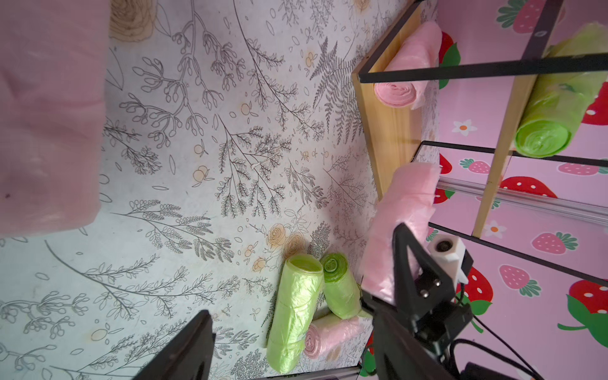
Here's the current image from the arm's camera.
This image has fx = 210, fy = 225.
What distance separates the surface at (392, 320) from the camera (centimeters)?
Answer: 8.6 centimeters
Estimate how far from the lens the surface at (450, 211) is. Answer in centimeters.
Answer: 77.3 centimeters
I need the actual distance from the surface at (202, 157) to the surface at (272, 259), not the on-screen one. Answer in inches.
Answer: 5.7 inches
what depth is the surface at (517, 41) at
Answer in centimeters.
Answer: 41.6 centimeters
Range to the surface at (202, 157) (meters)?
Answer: 0.174 meters
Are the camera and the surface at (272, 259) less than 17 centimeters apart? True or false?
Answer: False
